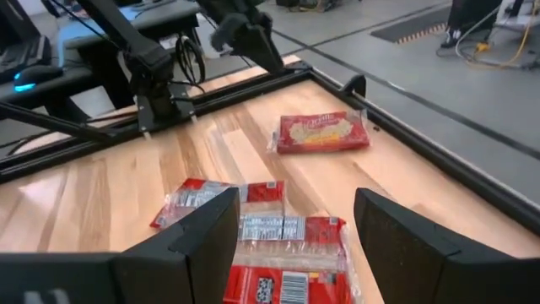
Query: How far would the fingers have to move in a straight line to touch the popcorn bag at (329, 132) in inches? Tell me briefly.
Result: Around 16.4 in, I'd say.
